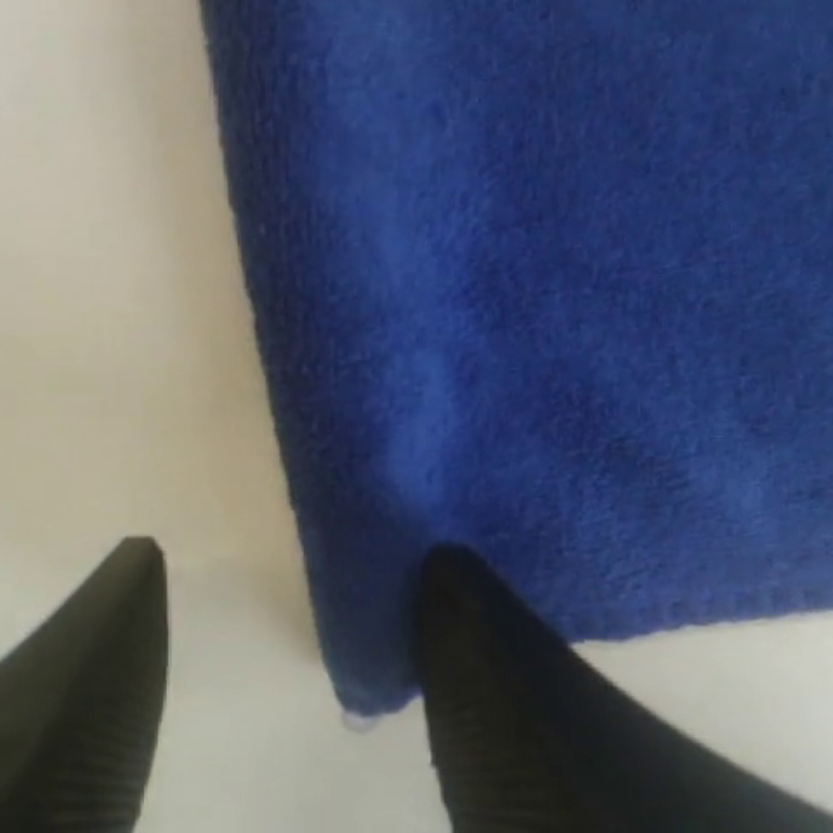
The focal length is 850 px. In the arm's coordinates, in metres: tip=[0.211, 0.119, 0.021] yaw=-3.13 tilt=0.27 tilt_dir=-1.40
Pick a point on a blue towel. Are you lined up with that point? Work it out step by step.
Blue towel: pixel (544, 229)
Where the gripper would land: (292, 572)
Offset right in the picture: about 0.036 m
Offset up in the picture: about 0.055 m
Picture right, in the arm's axes = (cos(yaw), sin(yaw)) = (cos(-3.13), sin(-3.13)) = (-1.000, -0.012)
Picture up, in the arm's axes = (-sin(yaw), cos(yaw)) = (0.012, -1.000)
Move = offset right * picture right + offset up * picture up = 0.036 * (-1.000, -0.012) + 0.055 * (0.012, -1.000) = (-0.035, -0.055) m
Target = tip + move = (0.211, 0.119) + (-0.035, -0.055) = (0.176, 0.064) m
Distance to move = sqrt((-0.035)^2 + (-0.055)^2) = 0.065 m
Lined up (within 0.02 m)? 0.065 >= 0.02, so no
